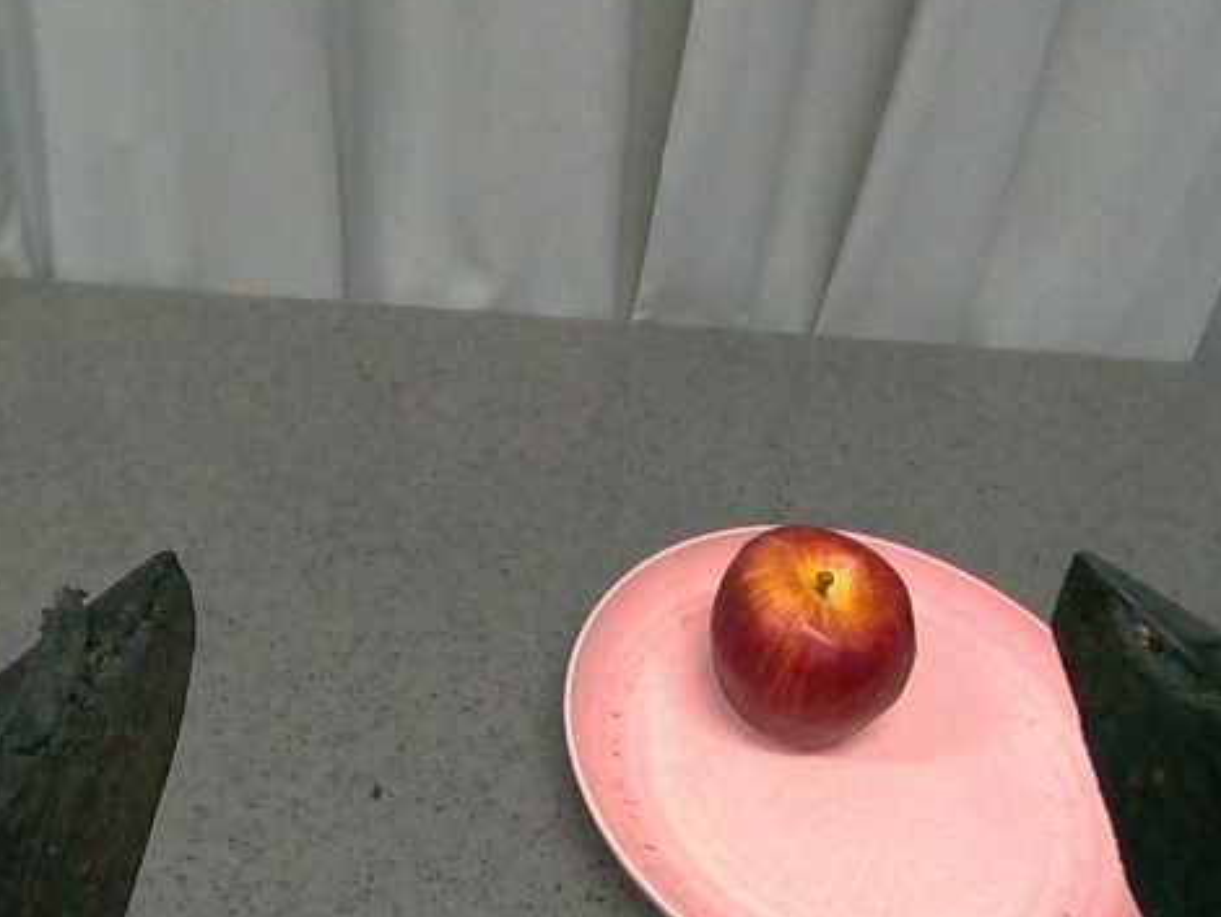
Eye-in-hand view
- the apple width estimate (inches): 2.9
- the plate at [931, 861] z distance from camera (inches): 14.8
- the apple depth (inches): 15.2
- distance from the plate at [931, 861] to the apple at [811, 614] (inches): 3.9
